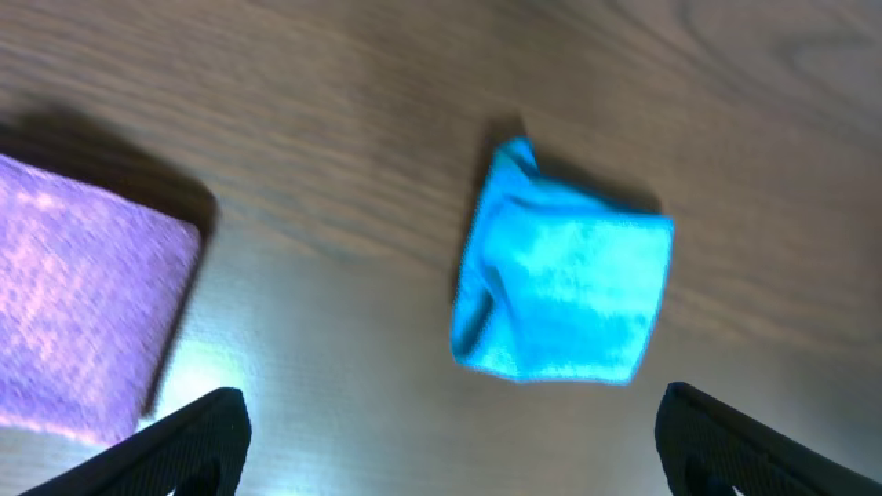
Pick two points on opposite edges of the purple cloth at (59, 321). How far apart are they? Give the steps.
Actual span ≈ 13.2 cm
Endpoints: (23, 428), (104, 190)
Span in the image = √((104 − 23)² + (428 − 190)²) = 251 px
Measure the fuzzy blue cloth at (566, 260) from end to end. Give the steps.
Actual span ≈ 12.7 cm
Endpoints: (531, 380), (586, 194)
Span in the image = √((586 − 531)² + (380 − 194)²) = 194 px
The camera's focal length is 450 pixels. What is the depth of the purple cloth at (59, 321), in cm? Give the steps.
Depth = focal length × actual span / span in the image = 450 × 13.2 / 251 = 23.7 cm
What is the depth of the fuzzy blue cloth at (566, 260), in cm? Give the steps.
Depth = focal length × actual span / span in the image = 450 × 12.7 / 194 = 29.5 cm
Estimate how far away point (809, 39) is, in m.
0.376
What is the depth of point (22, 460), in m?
0.258
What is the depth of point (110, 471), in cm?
6.4
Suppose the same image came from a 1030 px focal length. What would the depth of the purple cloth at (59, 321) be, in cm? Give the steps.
Depth = focal length × actual span / span in the image = 1030 × 13.2 / 251 = 54.2 cm
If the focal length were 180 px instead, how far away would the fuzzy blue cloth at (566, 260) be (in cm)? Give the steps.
Depth = focal length × actual span / span in the image = 180 × 12.7 / 194 = 11.8 cm
